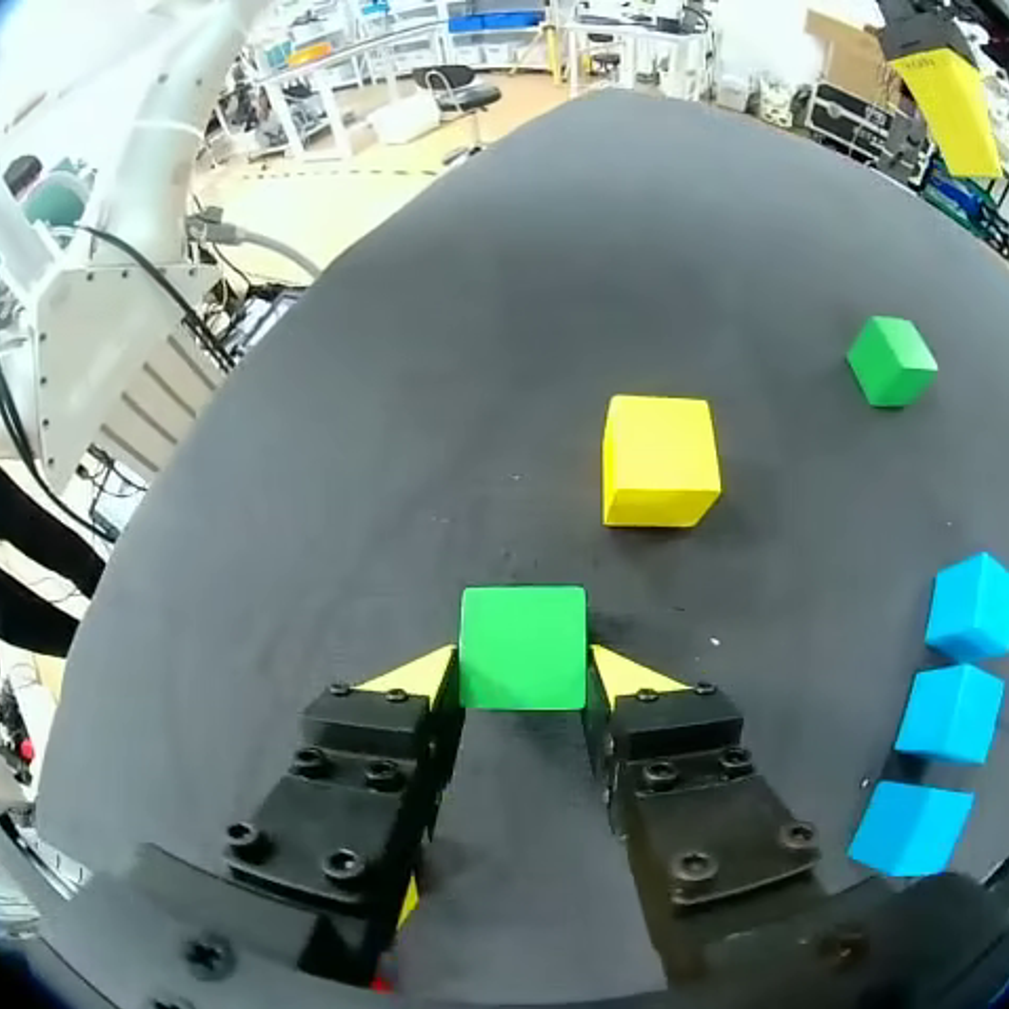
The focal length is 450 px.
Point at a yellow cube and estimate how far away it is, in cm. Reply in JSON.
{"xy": [662, 472], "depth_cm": 11.4}
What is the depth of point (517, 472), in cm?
14.9
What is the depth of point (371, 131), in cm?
206.6
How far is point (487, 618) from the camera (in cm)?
10.2
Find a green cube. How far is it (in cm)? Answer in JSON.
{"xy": [521, 632], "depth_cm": 10.1}
